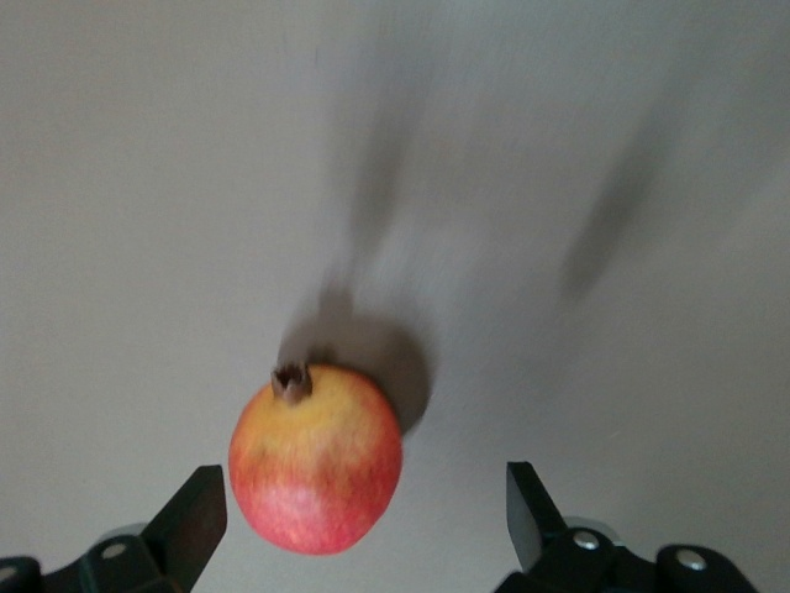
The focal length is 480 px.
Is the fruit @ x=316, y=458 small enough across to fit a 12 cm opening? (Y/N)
Y.
